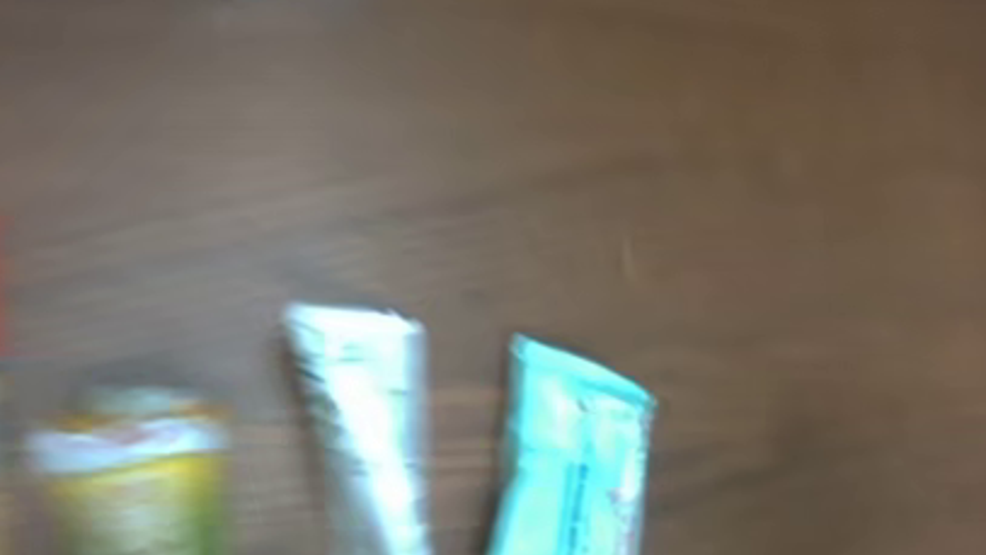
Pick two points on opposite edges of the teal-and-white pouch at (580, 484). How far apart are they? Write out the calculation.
Actual size ≈ 7.3 cm
Endpoints: (504, 472), (643, 494)
Size in pixels = √((643 − 504)² + (494 − 472)²) = 141 px
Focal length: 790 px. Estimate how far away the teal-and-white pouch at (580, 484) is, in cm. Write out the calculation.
Depth = focal length × actual size / size in pixels = 790 × 7.3 / 141 = 40.9 cm
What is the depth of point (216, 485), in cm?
34.7
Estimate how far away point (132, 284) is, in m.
0.356
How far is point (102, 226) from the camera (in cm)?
35.5
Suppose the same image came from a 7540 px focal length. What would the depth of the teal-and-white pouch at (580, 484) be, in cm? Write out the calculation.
Depth = focal length × actual size / size in pixels = 7540 × 7.3 / 141 = 390.4 cm
